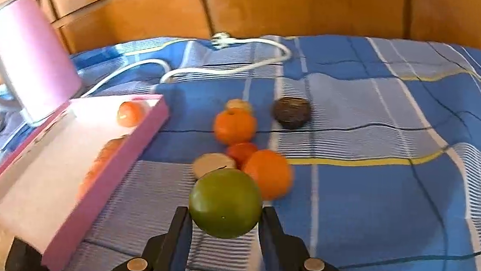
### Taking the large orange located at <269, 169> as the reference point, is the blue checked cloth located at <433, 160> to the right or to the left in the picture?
right

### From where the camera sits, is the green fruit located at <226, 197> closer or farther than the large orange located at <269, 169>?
closer

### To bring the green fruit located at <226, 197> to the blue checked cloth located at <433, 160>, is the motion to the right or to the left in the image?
right

